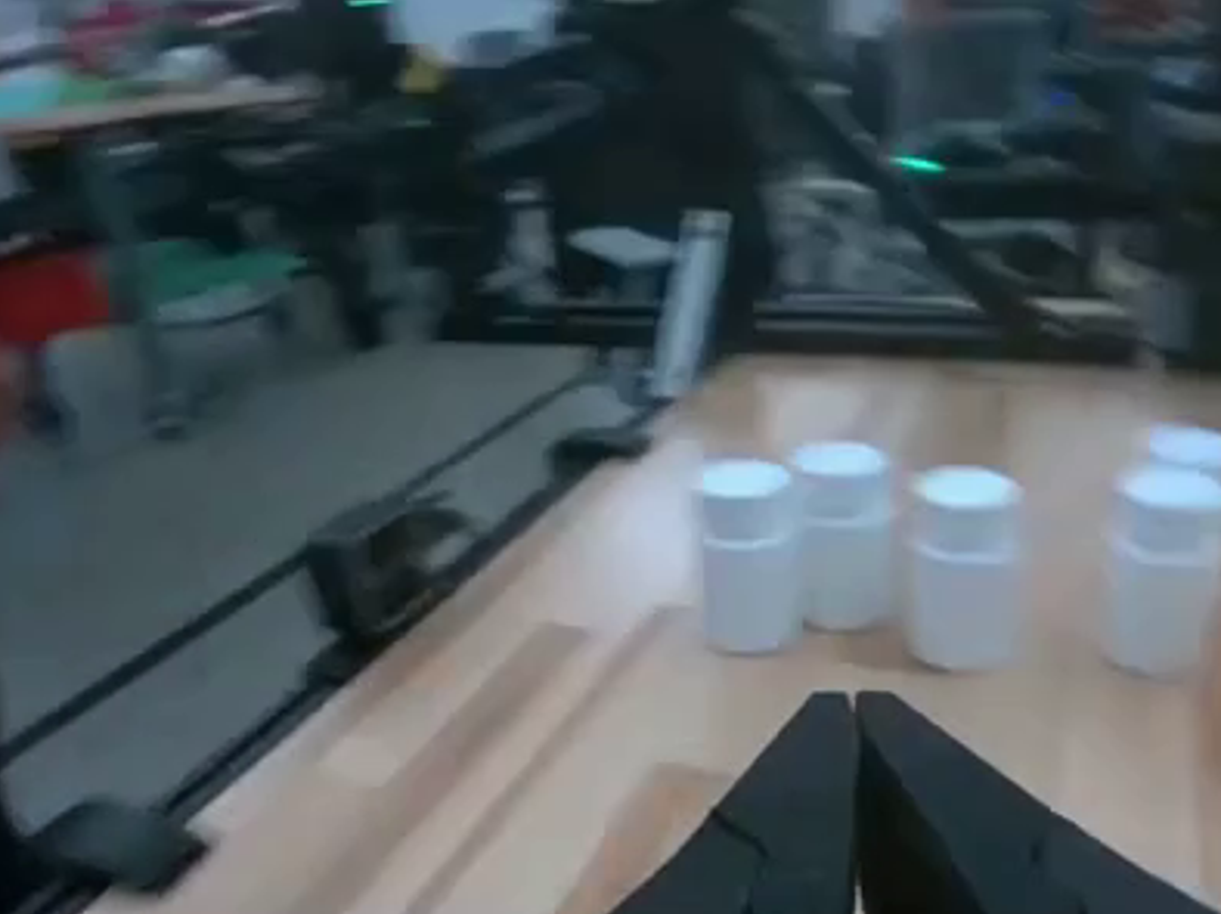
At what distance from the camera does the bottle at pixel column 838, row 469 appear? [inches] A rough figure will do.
15 inches
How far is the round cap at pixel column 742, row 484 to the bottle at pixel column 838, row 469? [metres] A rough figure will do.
0.04 metres
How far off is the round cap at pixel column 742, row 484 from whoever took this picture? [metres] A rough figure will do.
0.39 metres
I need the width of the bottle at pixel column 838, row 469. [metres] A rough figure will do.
0.04 metres
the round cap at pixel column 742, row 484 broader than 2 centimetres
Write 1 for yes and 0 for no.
1
